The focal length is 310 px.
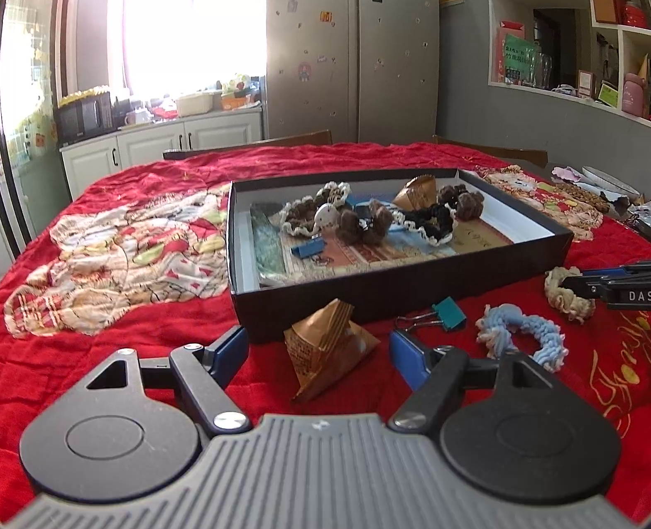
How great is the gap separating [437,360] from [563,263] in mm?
265

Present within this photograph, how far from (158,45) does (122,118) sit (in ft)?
2.108

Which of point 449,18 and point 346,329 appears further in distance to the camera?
point 449,18

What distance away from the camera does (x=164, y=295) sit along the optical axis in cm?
22.6

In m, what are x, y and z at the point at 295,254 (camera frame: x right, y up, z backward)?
(-0.026, 0.009, -0.269)

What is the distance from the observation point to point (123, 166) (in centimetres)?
154.4

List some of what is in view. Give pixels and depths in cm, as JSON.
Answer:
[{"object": "teal binder clip", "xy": [447, 313], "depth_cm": 20.4}, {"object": "cream scrunchie", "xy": [567, 295], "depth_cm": 19.4}, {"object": "light blue scrunchie", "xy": [522, 325], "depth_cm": 18.4}, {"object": "black shallow box", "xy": [407, 302], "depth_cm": 20.7}, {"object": "brown pyramid packet", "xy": [326, 345], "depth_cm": 14.8}]

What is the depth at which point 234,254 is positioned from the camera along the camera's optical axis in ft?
0.789

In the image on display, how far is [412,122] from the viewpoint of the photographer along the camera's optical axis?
4.886 ft

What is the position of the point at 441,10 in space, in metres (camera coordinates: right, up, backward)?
(0.672, 1.446, -1.222)

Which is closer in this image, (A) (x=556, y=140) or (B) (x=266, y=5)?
(A) (x=556, y=140)

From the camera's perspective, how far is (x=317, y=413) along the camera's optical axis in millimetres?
148

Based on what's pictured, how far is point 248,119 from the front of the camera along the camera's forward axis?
1.618 metres

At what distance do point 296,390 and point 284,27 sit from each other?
4.894ft

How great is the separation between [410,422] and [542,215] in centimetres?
32.6

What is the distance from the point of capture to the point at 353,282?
18.4 centimetres

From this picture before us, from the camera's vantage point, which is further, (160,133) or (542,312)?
(160,133)

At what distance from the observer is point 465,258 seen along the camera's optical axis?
0.203 m
